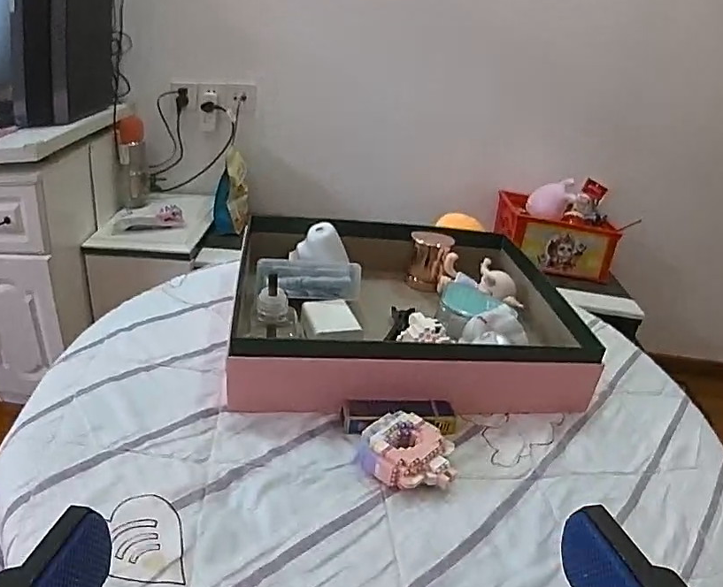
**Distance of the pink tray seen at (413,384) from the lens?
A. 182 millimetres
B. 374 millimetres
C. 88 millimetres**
B

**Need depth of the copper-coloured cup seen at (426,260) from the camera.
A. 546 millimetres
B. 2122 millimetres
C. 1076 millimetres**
A

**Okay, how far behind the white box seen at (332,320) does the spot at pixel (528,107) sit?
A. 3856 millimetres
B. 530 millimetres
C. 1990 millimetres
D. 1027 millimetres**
D

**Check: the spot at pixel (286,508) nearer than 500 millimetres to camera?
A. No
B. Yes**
B

